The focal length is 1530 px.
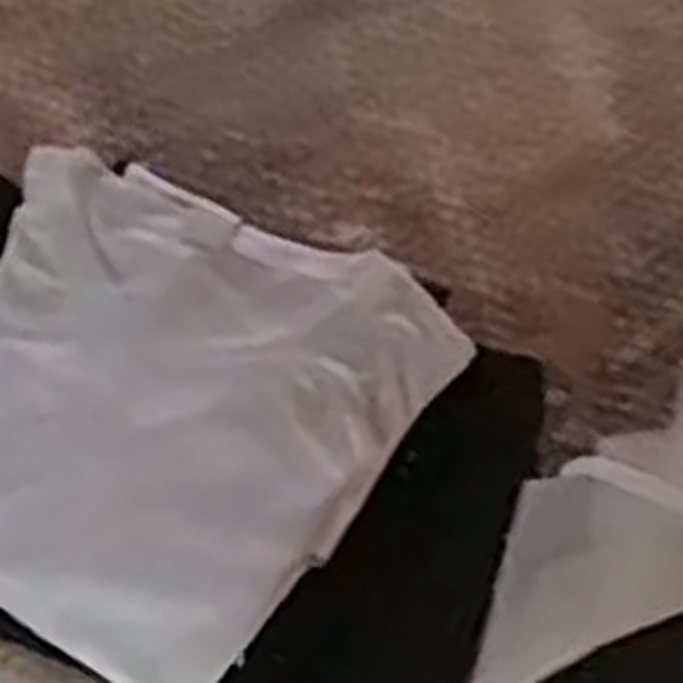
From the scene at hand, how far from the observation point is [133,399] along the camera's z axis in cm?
80.4

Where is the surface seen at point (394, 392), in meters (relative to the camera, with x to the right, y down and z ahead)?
(0.028, 0.027, 0.818)

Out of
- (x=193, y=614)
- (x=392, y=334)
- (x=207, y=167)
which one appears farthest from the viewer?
(x=207, y=167)

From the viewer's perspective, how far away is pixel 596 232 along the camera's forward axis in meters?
0.946

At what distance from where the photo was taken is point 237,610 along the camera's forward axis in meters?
0.749

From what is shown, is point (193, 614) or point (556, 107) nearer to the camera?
point (193, 614)

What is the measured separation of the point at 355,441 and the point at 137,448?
4.48 inches

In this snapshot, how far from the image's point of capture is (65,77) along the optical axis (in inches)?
38.43

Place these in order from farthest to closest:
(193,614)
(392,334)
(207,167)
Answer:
(207,167), (392,334), (193,614)

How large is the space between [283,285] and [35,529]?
0.187 metres

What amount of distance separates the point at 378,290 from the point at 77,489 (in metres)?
0.194

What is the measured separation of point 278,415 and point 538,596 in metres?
0.160

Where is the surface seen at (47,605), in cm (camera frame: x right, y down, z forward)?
(-14.7, 13.3, 75.4)

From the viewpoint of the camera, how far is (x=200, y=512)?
0.767 metres

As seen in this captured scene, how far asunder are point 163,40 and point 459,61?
0.622 feet

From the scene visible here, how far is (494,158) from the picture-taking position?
37.96 inches

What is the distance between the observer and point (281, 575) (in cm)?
75.9

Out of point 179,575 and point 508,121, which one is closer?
point 179,575

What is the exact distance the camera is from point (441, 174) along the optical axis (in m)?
0.955

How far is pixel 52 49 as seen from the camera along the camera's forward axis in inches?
38.84

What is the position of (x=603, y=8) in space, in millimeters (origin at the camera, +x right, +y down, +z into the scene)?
(163, -210, 1007)

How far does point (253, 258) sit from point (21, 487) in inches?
6.98

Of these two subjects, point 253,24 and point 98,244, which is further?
point 253,24
